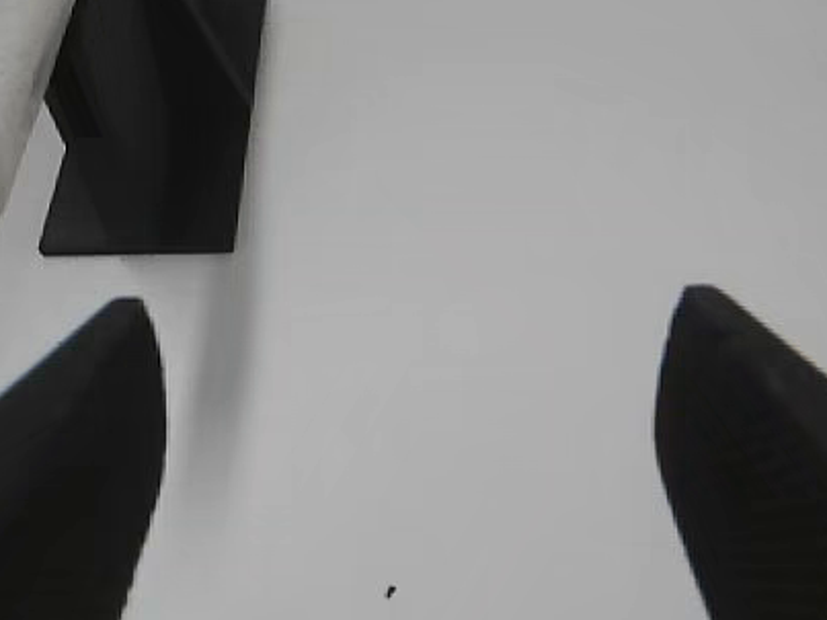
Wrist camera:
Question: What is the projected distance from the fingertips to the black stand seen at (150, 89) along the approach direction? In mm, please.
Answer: around 276 millimeters

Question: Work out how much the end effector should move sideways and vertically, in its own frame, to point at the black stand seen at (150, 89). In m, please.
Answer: left: 0.099 meters and down: 0.063 meters

